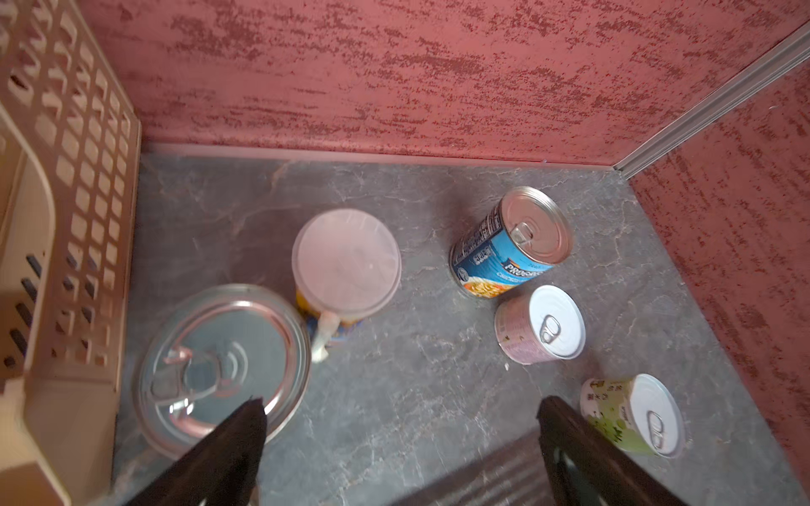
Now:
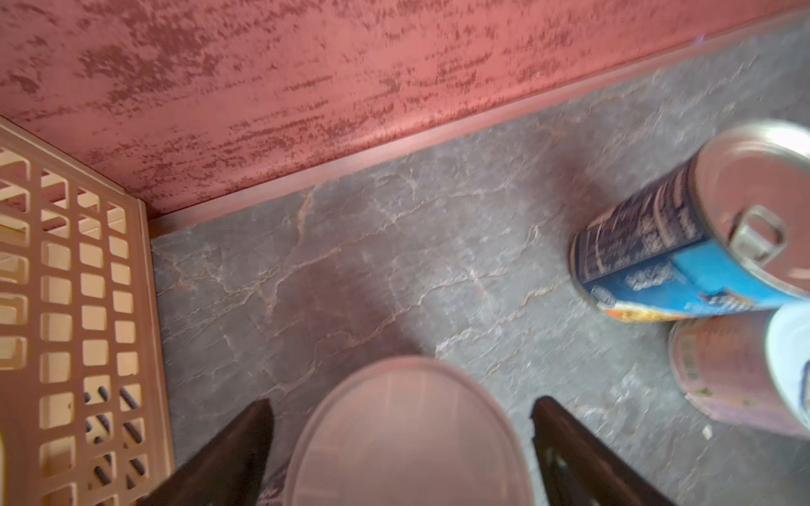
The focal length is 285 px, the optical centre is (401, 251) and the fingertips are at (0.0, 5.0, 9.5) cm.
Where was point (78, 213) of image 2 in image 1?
[108, 108]
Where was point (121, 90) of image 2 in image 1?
[185, 44]
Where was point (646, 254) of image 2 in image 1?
[481, 240]
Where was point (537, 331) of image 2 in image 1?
[423, 290]
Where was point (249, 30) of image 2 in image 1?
[288, 47]
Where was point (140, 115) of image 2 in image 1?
[186, 63]
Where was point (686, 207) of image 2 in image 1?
[497, 215]
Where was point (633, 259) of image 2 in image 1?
[477, 244]
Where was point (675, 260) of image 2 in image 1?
[491, 242]
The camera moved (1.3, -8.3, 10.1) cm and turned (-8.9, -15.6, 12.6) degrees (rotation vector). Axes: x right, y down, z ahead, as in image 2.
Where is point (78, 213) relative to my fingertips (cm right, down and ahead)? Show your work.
Same point in image 1: (108, 108)
Lens distortion: small
Without the rotation = (108, 108) rotated by (8.9, 15.6, -12.6) degrees = (199, 139)
Shift in x = 199 - 78 = 121 px
Pixels from centre = 199 - 401 = -202 px
Depth = (focal length * move right - pixels from centre * move ahead) / shift = (285 * 1.3 - (-202) * 10.1) / 121 = (370.5 - (-2040.2)) / 121 = 2410.7 / 121 = 19.9 cm
Right of the camera ~ -22.7 cm
Down from the camera ~ -2.4 cm
From the fingertips = (right, down, depth) - fingertips = (-22.7, -2.4, 19.9) - (0.0, 5.0, 9.5) = (-22.7, -7.4, 10.4) cm
Would the fingertips close on that exact spot? no
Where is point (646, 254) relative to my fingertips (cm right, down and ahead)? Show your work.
Same point in image 1: (481, 240)
Lens distortion: small
Without the rotation = (481, 240) rotated by (8.9, 15.6, -12.6) degrees = (566, 161)
Shift in y = 161 - 254 = -93 px
Pixels from centre = 161 - 251 = -90 px
Depth = (focal length * move down - pixels from centre * move ahead) / shift = (285 * (-8.3) - (-90) * 10.1) / (-93) = (-2365.5 - (-909)) / (-93) = -1456.5 / (-93) = 15.7 cm
Right of the camera = (x - centre x) * depth / focal length = (646 - 401) * 15.7 / 285 = 13.5 cm
Down from the camera = (y - centre y) * depth / focal length = (254 - 251) * 15.7 / 285 = 0.2 cm
From the fingertips = (right, down, depth) - fingertips = (13.5, 0.2, 15.7) - (0.0, 5.0, 9.5) = (13.5, -4.8, 6.2) cm
Would the fingertips close on that exact spot? no
